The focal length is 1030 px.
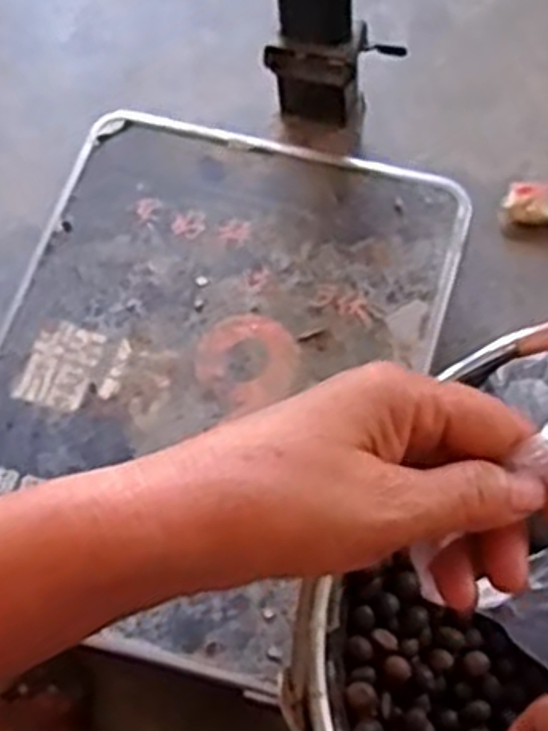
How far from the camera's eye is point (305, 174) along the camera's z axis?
82.3cm

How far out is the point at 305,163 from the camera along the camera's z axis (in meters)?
0.830

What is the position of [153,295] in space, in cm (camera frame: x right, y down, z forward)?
(-9.0, -5.1, 79.4)

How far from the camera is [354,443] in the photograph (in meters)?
0.290

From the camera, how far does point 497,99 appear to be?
0.969 m

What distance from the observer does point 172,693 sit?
74.6 centimetres

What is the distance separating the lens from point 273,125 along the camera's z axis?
92.1cm

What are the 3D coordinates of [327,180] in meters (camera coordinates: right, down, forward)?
(0.043, -0.142, 0.820)

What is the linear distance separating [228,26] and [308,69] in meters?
0.196

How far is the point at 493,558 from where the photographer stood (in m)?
0.323

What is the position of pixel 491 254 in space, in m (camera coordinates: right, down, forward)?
(0.188, -0.095, 0.895)

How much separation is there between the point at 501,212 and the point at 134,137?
1.034ft

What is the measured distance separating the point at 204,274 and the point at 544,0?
47.5 centimetres

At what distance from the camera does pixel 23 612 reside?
0.893ft

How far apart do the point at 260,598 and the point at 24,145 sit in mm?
534

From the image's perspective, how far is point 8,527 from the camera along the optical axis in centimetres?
27.4

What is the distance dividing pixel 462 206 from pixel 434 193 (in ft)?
0.081
